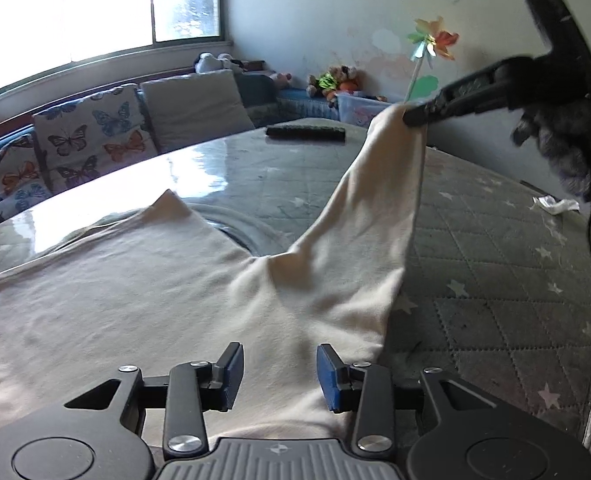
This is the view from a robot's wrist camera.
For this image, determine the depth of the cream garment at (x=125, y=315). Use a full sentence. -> The cream garment at (x=125, y=315) appears at a camera distance of 22cm.
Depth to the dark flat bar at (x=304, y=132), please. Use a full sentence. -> In this image, the depth of the dark flat bar at (x=304, y=132) is roughly 63cm.
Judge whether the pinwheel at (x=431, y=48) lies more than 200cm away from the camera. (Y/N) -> N
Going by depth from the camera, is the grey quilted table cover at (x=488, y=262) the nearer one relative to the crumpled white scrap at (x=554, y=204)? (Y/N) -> Y
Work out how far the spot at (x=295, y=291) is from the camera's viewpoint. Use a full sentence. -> From where the picture was taken, the spot at (x=295, y=291) is about 24cm away.
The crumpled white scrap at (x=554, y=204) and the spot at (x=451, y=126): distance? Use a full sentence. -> The direct distance between the crumpled white scrap at (x=554, y=204) and the spot at (x=451, y=126) works out to 120cm.
